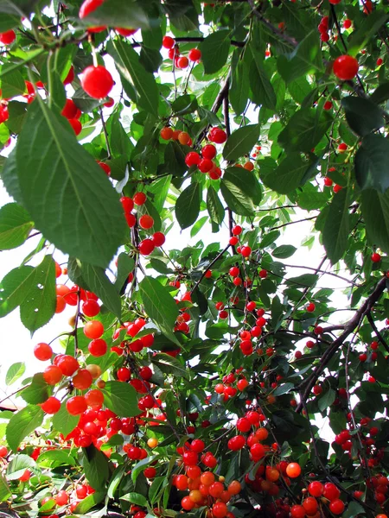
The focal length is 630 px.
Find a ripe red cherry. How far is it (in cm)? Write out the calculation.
Position in the image: (97, 81)
Edge pixels: (89, 66), (104, 97)
Span in the image = sqrt((104 - 89)^2 + (97 - 66)^2) = 34 px
Real span: about 1.8 cm
Depth = focal length * real span / span in the image = 630 * 1.8 / 34 = 33.4 cm
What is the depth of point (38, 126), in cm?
31.4
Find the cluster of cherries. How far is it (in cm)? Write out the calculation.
Position in the image: (177, 54)
Edge pixels: (162, 43), (195, 62)
Span in the image = sqrt((195 - 162)^2 + (62 - 43)^2) = 38 px
Real span: about 4.2 cm
Depth = focal length * real span / span in the image = 630 * 4.2 / 38 = 69.6 cm
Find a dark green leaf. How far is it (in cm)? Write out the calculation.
Position in the image: (66, 189)
Edge pixels: (28, 108), (106, 263)
Span in the image = sqrt((106 - 28)^2 + (263 - 108)^2) = 174 px
Real span: about 8.6 cm
Depth = focal length * real span / span in the image = 630 * 8.6 / 174 = 31.1 cm
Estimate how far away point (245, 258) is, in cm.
87.5
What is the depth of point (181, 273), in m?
0.85
